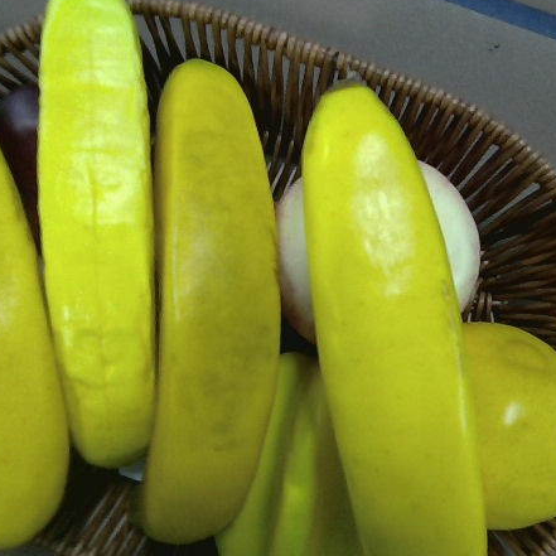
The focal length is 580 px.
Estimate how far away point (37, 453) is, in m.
0.18
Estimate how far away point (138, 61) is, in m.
0.20
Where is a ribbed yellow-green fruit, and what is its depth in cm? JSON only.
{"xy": [96, 206], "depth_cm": 18.3}
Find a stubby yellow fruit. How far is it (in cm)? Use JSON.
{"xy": [538, 410], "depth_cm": 19.0}
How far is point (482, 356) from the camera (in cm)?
20.4
